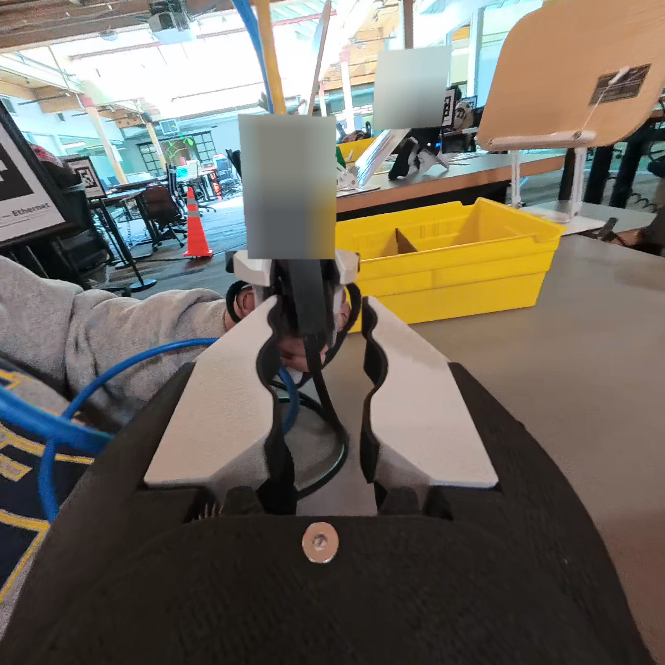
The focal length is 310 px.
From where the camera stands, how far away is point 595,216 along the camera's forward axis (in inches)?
26.40

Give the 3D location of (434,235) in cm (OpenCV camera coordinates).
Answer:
(17.7, -17.1, 54.6)

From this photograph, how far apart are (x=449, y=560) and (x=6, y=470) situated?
0.850 ft

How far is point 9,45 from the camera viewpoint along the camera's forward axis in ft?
14.123

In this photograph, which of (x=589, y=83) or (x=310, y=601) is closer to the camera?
(x=310, y=601)

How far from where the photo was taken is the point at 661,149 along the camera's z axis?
260.2 cm

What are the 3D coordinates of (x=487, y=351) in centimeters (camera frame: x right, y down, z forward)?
(16.9, 2.0, 35.1)

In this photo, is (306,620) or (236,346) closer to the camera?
(306,620)

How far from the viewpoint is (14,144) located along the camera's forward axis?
67.2cm

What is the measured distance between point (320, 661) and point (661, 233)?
800 mm

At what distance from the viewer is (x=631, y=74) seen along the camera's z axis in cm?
47.0

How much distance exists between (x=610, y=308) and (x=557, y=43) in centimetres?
52.3

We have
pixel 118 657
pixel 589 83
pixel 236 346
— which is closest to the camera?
pixel 118 657

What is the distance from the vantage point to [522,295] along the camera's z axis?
0.398 meters

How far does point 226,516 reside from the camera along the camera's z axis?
0.182 feet

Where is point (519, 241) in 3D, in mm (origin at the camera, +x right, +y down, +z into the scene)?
(207, -102, 352)

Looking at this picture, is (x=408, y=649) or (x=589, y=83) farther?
(x=589, y=83)

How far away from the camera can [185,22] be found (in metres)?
4.289

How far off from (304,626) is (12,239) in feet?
3.374

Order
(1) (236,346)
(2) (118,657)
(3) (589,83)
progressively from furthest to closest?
(3) (589,83) > (1) (236,346) > (2) (118,657)

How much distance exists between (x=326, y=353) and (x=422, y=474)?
0.163 meters

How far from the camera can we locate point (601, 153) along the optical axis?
181.0cm
